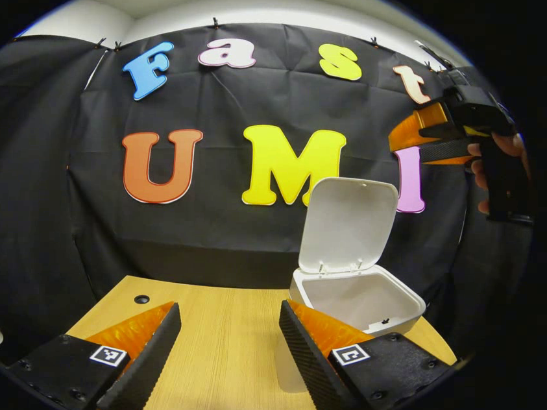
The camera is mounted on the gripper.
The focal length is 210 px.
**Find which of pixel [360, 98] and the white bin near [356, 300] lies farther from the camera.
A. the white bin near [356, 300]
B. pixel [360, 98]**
B. pixel [360, 98]

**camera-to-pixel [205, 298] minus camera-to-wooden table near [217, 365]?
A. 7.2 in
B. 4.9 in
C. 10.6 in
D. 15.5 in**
C. 10.6 in

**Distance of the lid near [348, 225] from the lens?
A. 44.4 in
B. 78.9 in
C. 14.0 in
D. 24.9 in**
C. 14.0 in

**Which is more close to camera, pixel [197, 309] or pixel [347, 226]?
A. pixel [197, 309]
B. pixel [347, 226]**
B. pixel [347, 226]

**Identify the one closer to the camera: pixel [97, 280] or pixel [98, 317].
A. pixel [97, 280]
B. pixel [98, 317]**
B. pixel [98, 317]

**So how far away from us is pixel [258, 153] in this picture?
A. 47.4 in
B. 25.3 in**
B. 25.3 in

